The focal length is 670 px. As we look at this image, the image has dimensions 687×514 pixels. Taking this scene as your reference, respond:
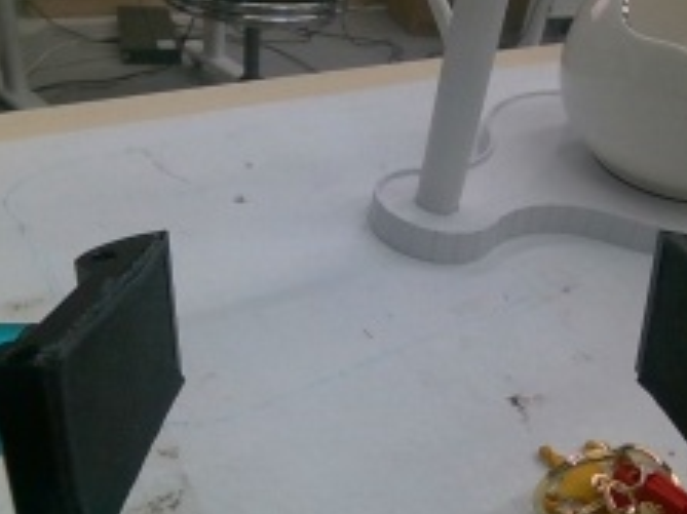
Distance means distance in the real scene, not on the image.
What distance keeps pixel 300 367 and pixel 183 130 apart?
0.185 m

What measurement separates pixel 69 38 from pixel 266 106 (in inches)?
78.93

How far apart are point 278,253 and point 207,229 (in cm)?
3.4

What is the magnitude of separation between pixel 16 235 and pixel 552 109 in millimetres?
313

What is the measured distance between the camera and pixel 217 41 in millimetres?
2048

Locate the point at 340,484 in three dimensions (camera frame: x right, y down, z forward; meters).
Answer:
(-0.001, 0.066, 0.193)

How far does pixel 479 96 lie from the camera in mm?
269

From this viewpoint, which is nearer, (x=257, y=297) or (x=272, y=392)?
(x=272, y=392)

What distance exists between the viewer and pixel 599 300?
282 mm

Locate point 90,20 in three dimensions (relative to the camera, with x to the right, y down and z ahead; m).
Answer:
(-0.858, -0.807, 2.290)

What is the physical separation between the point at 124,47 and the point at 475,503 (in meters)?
2.118

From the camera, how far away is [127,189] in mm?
308

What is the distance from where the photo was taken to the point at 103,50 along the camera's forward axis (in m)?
2.091

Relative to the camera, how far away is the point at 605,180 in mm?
344

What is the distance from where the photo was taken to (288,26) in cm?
106.5

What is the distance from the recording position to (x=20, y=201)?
29.0 centimetres

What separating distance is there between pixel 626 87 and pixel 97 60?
6.549 feet

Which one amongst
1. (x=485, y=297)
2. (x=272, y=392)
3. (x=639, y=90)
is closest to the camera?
(x=272, y=392)

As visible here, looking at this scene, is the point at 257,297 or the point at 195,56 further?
the point at 195,56

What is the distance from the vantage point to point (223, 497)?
7.28 inches

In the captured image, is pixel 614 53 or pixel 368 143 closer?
pixel 614 53

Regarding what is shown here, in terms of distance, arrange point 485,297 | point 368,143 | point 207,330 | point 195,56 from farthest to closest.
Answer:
point 195,56 → point 368,143 → point 485,297 → point 207,330

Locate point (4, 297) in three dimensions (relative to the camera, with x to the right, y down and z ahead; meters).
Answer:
(-0.121, 0.014, 0.240)
